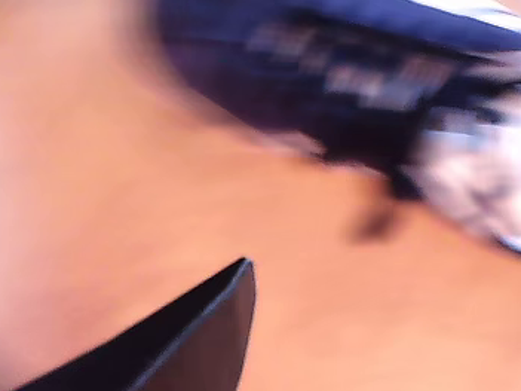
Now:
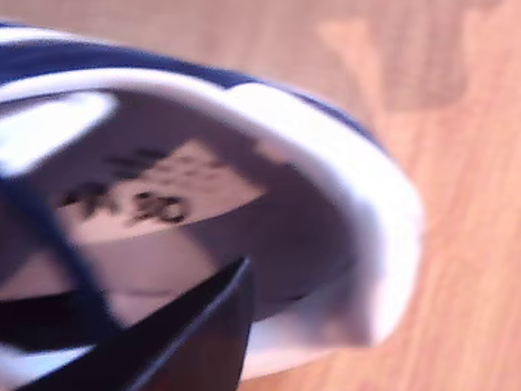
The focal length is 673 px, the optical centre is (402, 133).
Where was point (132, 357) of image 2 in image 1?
on the gripper
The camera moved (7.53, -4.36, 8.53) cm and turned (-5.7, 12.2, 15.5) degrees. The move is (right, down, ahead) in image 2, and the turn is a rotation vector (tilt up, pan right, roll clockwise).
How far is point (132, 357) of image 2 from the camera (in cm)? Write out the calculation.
In image 1: it moves with the camera, so can't triangulate
Estimated depth ≈ 9.1 cm
